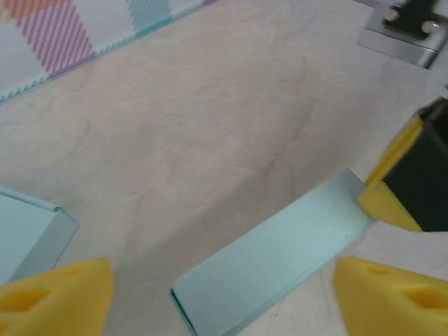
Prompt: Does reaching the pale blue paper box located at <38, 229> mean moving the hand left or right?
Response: left

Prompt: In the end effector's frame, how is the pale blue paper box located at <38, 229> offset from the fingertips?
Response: left 16.3 cm; down 8.3 cm; forward 12.8 cm

